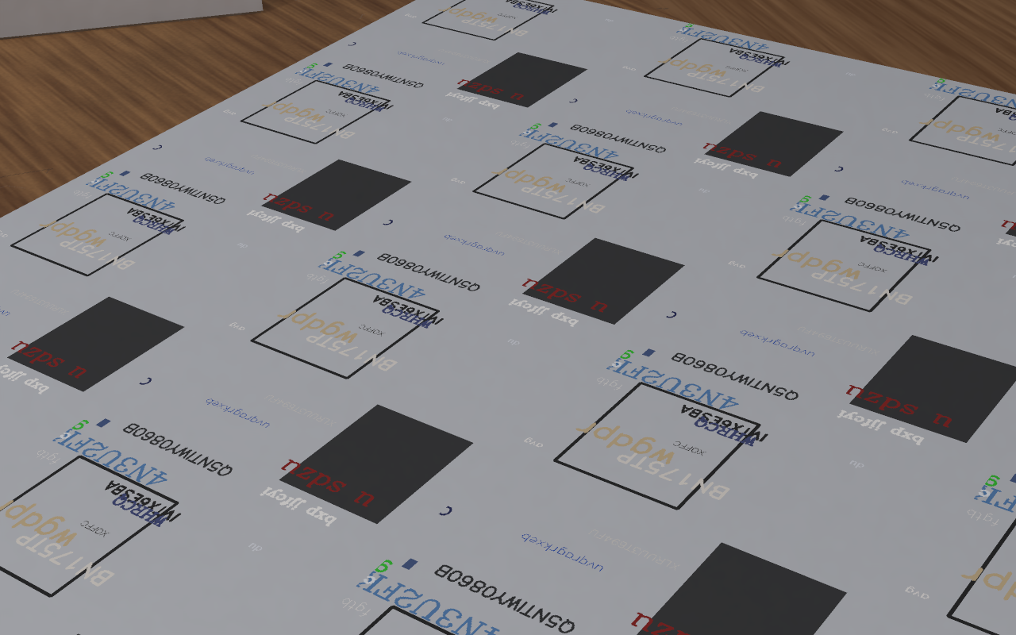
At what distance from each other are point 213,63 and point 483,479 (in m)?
0.173

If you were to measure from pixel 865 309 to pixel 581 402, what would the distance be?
5.4 centimetres

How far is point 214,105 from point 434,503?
151 mm

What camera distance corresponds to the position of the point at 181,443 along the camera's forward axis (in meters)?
0.257

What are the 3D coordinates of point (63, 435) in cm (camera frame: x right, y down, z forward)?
(-7.0, 1.9, 26.1)

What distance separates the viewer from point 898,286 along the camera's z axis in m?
0.286

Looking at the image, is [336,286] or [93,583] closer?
[93,583]

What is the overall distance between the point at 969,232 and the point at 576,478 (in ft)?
0.327

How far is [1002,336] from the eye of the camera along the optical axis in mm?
271

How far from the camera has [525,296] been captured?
0.289 meters

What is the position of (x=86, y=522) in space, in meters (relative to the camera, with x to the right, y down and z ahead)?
(-0.061, 0.030, 0.242)

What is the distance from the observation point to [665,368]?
0.880 ft

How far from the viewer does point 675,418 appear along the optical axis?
0.842 feet

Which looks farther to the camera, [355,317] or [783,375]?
[355,317]

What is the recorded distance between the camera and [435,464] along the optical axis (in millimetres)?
250

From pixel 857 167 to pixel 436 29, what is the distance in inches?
4.59

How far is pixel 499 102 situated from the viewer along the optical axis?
0.357 m

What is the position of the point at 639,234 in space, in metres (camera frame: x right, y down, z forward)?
(0.024, -0.015, 0.306)

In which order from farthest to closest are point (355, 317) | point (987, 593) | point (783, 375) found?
point (355, 317), point (783, 375), point (987, 593)

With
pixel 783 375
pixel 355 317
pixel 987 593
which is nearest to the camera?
pixel 987 593

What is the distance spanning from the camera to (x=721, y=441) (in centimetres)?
25.1

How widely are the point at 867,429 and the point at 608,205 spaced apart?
0.270 ft
